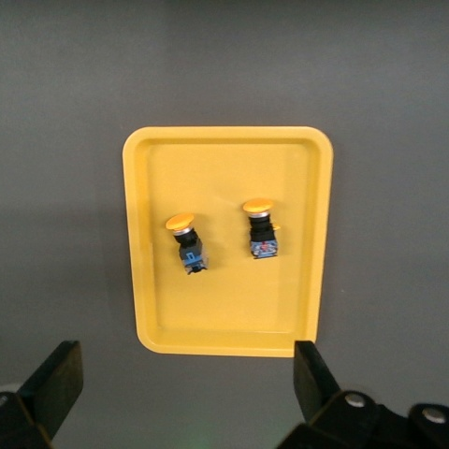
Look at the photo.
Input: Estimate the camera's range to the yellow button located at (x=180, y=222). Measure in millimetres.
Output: 484
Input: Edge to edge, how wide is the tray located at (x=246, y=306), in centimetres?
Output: 26.6
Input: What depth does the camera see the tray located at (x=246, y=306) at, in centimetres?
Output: 55.2
